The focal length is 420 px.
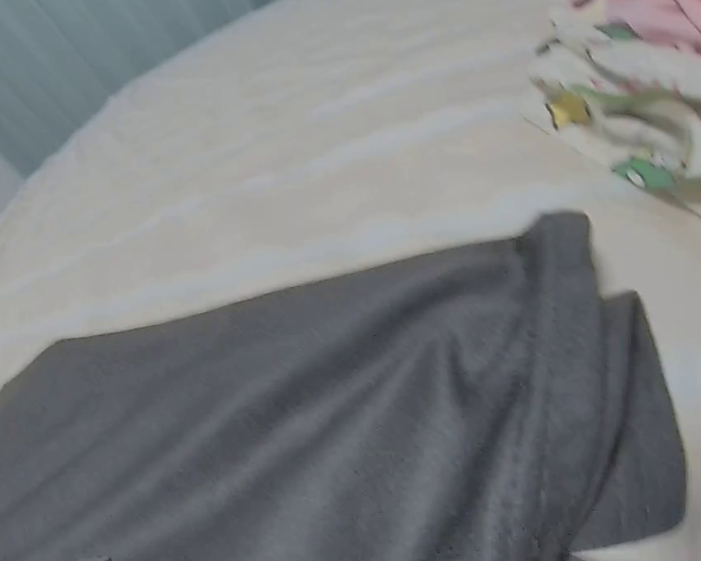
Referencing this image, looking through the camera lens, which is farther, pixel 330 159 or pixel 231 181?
pixel 231 181

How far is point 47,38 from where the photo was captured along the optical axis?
54.82 inches

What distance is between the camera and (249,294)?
0.186m

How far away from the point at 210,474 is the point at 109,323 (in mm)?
159

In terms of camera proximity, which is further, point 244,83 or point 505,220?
point 244,83

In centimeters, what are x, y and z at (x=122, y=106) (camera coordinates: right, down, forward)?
(-53.6, -44.0, 92.2)

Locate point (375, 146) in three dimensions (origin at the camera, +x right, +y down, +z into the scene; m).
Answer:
(0.014, -0.072, 0.229)

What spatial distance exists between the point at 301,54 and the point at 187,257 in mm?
316

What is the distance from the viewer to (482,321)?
0.358ft

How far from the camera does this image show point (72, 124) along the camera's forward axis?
1711mm

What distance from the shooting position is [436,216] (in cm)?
17.0

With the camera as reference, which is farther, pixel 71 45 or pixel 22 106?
pixel 22 106

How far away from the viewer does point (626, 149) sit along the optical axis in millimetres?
147

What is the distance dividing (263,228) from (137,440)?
0.124 metres

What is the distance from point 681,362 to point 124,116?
3.079 ft

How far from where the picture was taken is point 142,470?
12.1 cm

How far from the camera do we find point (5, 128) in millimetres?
1735

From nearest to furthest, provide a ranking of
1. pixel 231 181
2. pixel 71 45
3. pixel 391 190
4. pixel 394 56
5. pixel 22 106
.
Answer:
pixel 391 190, pixel 231 181, pixel 394 56, pixel 71 45, pixel 22 106

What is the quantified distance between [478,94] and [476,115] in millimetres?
24

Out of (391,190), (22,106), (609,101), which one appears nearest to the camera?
(609,101)

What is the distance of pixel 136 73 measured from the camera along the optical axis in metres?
1.512

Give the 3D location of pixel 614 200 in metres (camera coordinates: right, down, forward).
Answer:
(0.093, -0.030, 0.140)

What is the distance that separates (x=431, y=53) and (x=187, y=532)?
320 mm
